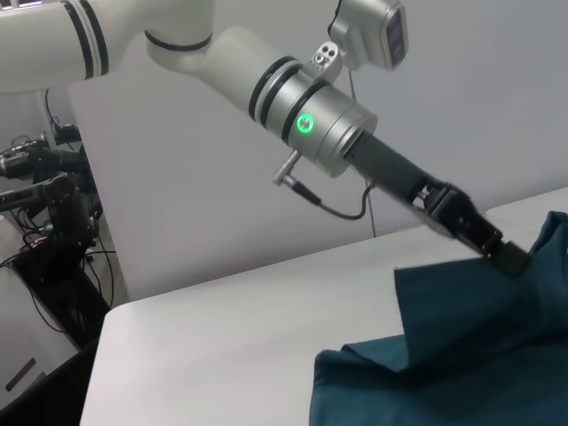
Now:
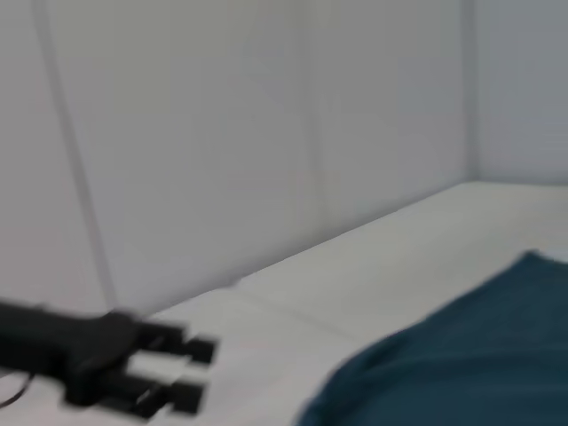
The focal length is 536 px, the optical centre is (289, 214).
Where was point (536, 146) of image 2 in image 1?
out of view
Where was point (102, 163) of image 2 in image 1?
[374, 88]
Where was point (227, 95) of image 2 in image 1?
[498, 22]
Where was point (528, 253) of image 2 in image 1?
out of view
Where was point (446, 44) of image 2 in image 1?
out of view
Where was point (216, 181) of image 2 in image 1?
[476, 110]
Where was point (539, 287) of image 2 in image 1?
out of view
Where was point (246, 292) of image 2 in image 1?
[497, 218]
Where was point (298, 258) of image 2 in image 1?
[554, 193]
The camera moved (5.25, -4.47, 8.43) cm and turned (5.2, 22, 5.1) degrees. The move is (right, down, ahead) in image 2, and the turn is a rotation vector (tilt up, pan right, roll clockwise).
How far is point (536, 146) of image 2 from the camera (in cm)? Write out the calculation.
Same point in image 1: out of view, so can't triangulate
Depth ≈ 98.9 cm
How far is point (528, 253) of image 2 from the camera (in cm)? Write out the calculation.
Same point in image 1: out of view, so can't triangulate
Depth ≈ 70.5 cm
